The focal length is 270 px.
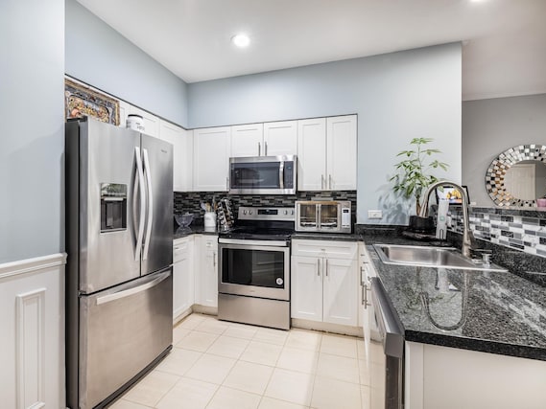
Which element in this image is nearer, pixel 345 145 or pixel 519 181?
pixel 345 145

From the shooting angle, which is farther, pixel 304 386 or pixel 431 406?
pixel 304 386

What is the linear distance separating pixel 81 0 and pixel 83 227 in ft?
5.70

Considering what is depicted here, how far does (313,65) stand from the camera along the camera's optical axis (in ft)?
9.86

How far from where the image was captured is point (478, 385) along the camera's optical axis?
742 mm

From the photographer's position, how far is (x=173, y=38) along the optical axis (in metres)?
2.45

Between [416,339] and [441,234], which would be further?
[441,234]

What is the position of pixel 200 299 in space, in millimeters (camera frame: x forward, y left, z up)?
(2956, 806, -1044)

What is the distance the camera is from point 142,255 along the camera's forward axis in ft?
6.10

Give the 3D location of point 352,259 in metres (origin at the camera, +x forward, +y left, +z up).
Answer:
(2.58, -0.74, -0.51)

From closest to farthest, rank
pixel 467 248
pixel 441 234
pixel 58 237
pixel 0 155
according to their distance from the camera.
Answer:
pixel 0 155 < pixel 58 237 < pixel 467 248 < pixel 441 234

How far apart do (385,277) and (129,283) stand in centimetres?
156

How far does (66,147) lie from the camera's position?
61.0 inches

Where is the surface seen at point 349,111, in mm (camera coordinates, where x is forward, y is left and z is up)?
(2907, -801, 979)

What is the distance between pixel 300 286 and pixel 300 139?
1555mm

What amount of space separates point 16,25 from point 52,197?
87cm

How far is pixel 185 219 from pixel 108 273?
1.55 m

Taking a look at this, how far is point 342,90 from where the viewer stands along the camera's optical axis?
2918 mm

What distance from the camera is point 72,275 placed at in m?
1.52

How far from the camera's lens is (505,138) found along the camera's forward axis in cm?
385

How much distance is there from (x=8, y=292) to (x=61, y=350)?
0.48 meters

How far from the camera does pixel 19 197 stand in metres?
1.30

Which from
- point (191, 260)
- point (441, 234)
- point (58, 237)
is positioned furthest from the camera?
point (191, 260)
